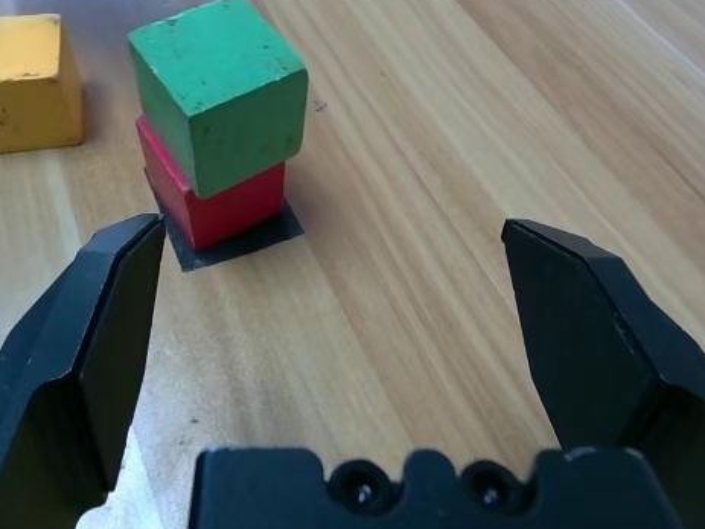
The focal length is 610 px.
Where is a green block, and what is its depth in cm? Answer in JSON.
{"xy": [223, 80], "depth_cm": 18.1}
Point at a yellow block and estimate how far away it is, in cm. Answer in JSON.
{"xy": [15, 86], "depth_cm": 23.2}
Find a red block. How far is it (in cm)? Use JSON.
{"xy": [209, 220], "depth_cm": 22.1}
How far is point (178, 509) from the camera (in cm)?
18.1
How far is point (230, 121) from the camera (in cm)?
18.2
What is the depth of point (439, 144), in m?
0.267
